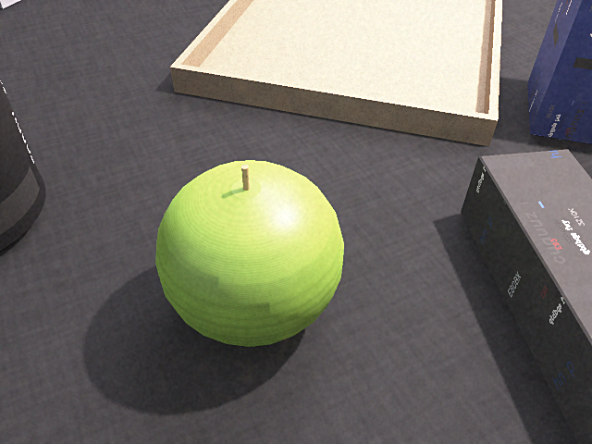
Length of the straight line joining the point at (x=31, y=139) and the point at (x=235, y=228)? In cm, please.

20.7cm

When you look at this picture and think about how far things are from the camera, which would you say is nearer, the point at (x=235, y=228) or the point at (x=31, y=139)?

The point at (x=235, y=228)

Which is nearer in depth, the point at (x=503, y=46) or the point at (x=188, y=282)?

The point at (x=188, y=282)

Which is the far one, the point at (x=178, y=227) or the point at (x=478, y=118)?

The point at (x=478, y=118)

